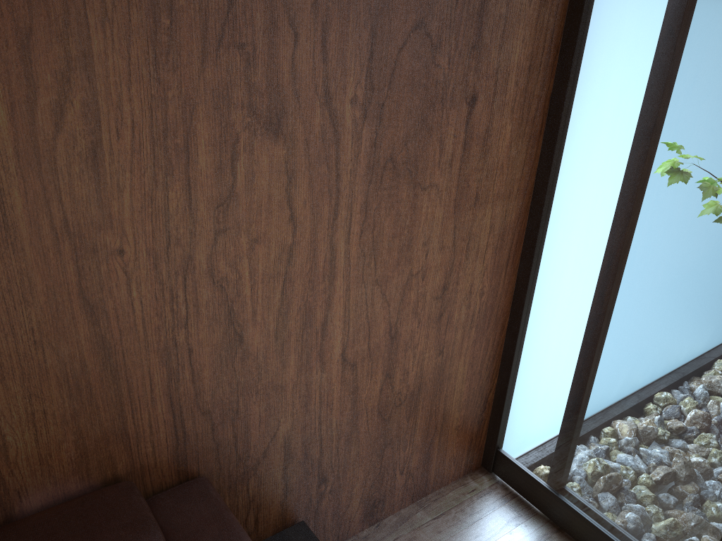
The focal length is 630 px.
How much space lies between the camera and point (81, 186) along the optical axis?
1.00m

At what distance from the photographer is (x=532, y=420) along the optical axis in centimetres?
192

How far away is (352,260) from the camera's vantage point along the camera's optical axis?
1.41 metres

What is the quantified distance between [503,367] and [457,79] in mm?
942

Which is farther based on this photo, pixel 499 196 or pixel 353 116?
pixel 499 196

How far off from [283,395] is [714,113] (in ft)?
3.69

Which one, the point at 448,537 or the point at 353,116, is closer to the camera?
the point at 353,116

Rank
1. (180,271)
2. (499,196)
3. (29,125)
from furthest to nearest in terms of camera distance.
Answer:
(499,196), (180,271), (29,125)

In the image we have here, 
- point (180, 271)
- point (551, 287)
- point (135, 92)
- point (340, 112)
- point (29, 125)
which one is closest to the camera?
point (29, 125)

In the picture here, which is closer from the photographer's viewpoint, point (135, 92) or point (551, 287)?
point (135, 92)

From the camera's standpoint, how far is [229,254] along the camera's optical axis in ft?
3.98

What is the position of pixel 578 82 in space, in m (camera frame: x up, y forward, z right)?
(0.48, 1.56, 0.52)

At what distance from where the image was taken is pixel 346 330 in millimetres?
1489

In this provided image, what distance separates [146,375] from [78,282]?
243mm

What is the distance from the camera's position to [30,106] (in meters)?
0.91

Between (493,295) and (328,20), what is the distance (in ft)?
3.10

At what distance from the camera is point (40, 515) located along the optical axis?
1139mm

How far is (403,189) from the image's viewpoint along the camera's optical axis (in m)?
1.43

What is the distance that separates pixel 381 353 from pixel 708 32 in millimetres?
1019

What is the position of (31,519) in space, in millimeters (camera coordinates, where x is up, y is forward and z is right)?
(-443, 1128, -613)

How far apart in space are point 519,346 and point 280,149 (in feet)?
3.46

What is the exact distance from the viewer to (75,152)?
38.4 inches

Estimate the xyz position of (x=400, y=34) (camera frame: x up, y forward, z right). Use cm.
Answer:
(48, 126, 6)
